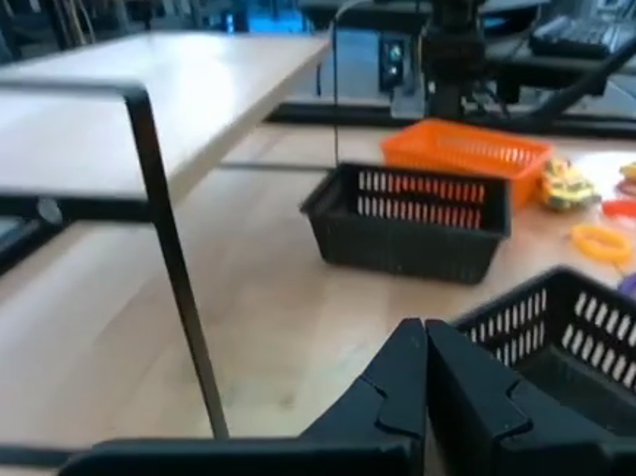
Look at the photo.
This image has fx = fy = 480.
Seen from the camera, of point (199, 342) and point (579, 222) the further one is point (579, 222).
From the lens, point (247, 235) is about 44.5 cm away.
The range from the camera to point (448, 462) is 8.0 cm.
The range from the camera to point (432, 199) is 43.2 cm.
